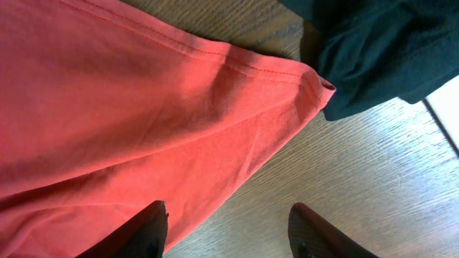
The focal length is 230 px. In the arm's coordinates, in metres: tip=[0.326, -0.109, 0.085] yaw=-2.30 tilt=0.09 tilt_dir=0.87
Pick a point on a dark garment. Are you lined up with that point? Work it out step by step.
Dark garment: at (389, 56)
Going straight down, the gripper lands at: (239, 125)
Error right in the picture ≈ 0.090 m
Error up in the picture ≈ 0.054 m
Picture right, in the arm's axes = (cos(yaw), sin(yaw)) = (cos(-2.30), sin(-2.30)) = (-0.666, -0.746)
Picture up, in the arm's axes = (-sin(yaw), cos(yaw)) = (0.746, -0.666)
Move = error right * picture right + error up * picture up = 0.090 * (-0.666, -0.746) + 0.054 * (0.746, -0.666) = (-0.020, -0.103) m
Target = tip + move = (0.326, -0.109) + (-0.020, -0.103) = (0.306, -0.212) m
Distance to move = sqrt((-0.020)^2 + (-0.103)^2) = 0.105 m
Lined up (within 0.02 m)? 0.105 >= 0.02, so no
